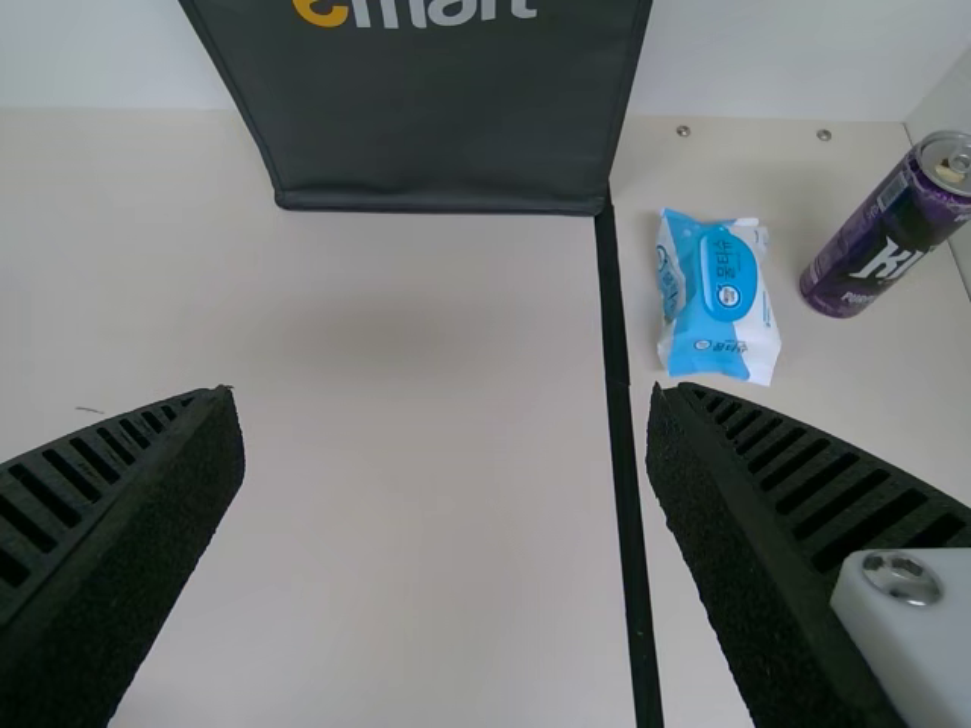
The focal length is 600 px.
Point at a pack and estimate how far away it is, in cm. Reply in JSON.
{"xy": [713, 311], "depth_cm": 43.5}
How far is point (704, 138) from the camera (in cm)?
57.9
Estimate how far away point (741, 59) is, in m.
0.54
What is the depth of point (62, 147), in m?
0.56
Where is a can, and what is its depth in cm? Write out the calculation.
Position in the image: (880, 234)
Endpoints: (866, 199), (926, 253)
Apparent span = √((926 − 866)² + (253 − 199)²) = 81 px
Actual span ≈ 5.4 cm
Depth = focal length × actual span / apparent span = 600 × 5.4 / 81 = 40.0 cm
